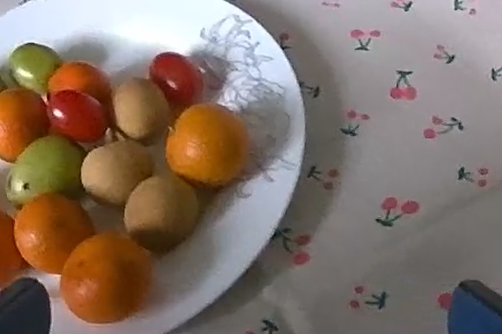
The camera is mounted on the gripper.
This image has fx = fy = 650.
If a spotlight crossed the photo starting at the right edge, would it light the white plate at (x=114, y=28) before or after lighting the centre?
After

Would the orange at (x=105, y=281) get closer to the centre if the camera's view shifted right?
No

